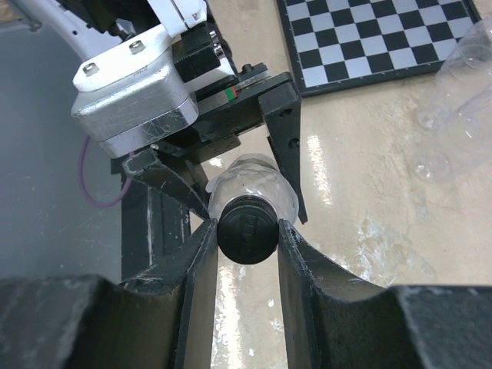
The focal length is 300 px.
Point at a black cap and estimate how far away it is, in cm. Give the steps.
Position in the image: (248, 222)
Edge pixels: (247, 196), (247, 264)
Apparent size = 264 - 196 = 68 px
Physical size ≈ 3.3 cm
Depth = focal length · physical size / apparent size = 300 · 3.3 / 68 = 14.6 cm
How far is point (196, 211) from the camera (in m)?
0.216
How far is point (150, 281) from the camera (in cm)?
7.4
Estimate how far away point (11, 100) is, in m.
0.583
